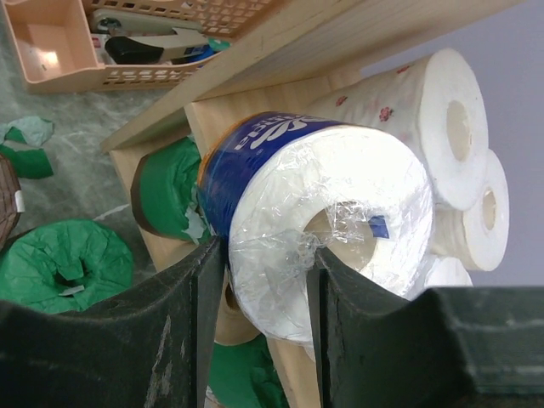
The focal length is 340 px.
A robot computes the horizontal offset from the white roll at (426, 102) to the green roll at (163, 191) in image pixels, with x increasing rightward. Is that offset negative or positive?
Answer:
Negative.
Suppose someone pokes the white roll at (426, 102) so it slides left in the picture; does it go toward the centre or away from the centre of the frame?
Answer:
Toward the centre.
